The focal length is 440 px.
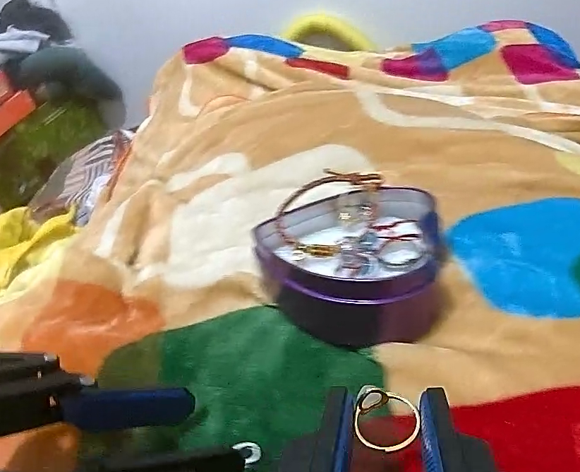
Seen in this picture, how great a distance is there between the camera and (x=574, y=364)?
138mm

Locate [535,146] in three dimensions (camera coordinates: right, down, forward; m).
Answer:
(0.187, -0.076, 0.299)

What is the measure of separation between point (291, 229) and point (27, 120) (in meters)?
1.63

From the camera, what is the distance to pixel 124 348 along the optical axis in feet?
0.76

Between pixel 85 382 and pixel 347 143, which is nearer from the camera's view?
pixel 85 382

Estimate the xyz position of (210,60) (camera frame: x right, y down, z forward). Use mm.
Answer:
(-147, -303, 709)

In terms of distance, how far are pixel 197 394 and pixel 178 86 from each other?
0.65 meters

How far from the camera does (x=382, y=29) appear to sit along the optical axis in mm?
1322

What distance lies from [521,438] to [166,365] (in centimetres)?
17.4

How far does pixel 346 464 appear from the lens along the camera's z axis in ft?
0.27

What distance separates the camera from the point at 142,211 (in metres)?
0.37

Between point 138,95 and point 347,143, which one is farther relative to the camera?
point 138,95

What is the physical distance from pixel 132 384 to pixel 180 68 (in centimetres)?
66.1

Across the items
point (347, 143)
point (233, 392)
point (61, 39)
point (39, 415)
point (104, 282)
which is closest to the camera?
point (39, 415)

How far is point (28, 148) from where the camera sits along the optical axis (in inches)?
56.52

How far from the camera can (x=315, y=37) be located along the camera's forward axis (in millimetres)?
1373

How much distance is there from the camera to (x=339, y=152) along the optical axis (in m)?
0.35
